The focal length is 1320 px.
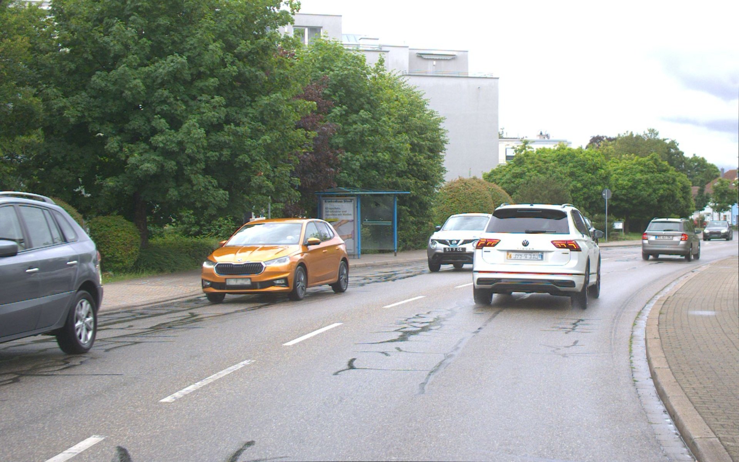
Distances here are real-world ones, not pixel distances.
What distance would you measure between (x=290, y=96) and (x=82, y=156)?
5304 mm

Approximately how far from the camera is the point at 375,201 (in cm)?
5338

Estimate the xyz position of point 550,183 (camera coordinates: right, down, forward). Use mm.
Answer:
(9967, -2289, 71550)

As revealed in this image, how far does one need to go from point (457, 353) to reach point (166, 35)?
65.3 ft

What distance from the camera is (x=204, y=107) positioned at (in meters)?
32.1

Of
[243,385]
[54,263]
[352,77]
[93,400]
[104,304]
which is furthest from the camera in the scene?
[352,77]

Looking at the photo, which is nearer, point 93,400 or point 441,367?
point 93,400

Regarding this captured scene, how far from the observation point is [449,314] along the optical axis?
19618 millimetres

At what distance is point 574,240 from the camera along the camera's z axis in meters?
20.0

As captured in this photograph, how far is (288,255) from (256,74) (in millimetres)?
10998

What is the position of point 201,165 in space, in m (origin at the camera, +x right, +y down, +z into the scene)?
(-3.97, -1.45, 31.73)

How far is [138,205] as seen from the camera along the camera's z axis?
35.0 metres

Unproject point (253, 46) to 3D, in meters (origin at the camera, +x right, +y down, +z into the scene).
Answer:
(-2.78, -4.37, 32.31)

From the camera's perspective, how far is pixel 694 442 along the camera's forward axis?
29.5ft

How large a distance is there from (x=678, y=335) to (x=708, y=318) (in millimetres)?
3201

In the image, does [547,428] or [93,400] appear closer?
[547,428]

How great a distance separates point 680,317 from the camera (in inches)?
765

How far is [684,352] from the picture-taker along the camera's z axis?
14.4 metres

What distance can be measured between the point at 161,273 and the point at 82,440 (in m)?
23.8

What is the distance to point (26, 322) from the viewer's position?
40.8ft

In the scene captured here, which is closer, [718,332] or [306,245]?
[718,332]

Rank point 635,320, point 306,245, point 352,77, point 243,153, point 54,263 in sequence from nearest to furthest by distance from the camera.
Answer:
1. point 54,263
2. point 635,320
3. point 306,245
4. point 243,153
5. point 352,77

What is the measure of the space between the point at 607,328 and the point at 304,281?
257 inches
